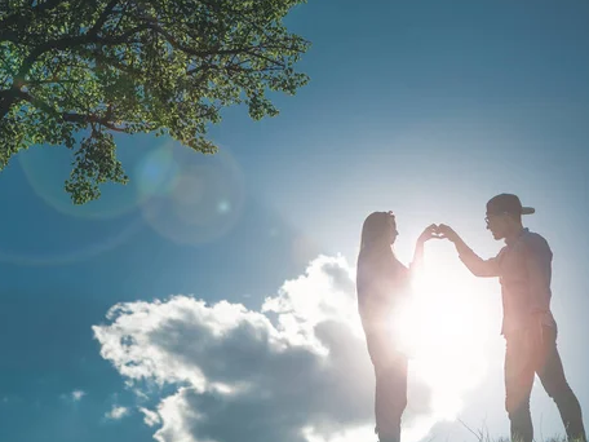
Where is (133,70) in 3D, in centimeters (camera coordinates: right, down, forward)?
(-423, -395, 1439)

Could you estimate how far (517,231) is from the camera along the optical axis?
313 inches

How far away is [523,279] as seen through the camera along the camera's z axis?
7661 millimetres

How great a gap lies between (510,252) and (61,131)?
1202 cm

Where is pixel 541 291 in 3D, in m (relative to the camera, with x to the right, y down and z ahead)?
(3.33, 0.95, 7.56)

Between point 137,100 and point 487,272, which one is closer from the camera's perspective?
point 487,272

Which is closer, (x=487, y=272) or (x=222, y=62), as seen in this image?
(x=487, y=272)

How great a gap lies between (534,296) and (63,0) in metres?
12.6

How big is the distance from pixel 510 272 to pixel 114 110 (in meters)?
12.9

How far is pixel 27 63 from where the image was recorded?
43.4ft

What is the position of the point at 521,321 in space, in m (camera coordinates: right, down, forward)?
(3.06, 1.35, 7.56)

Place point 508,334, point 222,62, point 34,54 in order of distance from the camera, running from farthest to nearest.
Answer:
point 222,62, point 34,54, point 508,334

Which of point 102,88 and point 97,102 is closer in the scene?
point 102,88

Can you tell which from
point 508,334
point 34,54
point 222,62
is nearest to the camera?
point 508,334

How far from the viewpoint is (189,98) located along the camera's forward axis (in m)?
16.5

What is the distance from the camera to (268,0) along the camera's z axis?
15177mm

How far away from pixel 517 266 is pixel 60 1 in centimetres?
1234

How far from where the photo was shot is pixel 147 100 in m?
14.5

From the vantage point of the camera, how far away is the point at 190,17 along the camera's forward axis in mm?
13836

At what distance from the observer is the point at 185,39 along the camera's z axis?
49.0 ft

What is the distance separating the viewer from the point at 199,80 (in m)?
16.4

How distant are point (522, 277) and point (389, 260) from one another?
192 centimetres

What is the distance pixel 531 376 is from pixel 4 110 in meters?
13.0
